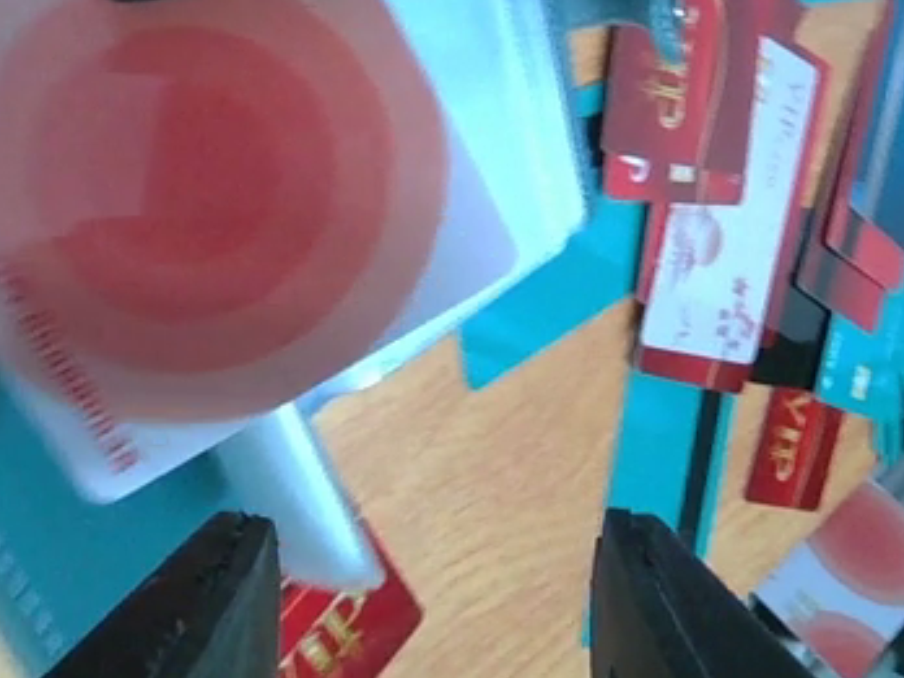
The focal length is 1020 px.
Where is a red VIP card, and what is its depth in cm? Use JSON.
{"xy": [803, 429], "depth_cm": 32.0}
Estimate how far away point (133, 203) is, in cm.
10.5
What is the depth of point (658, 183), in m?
0.24
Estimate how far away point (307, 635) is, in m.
0.19
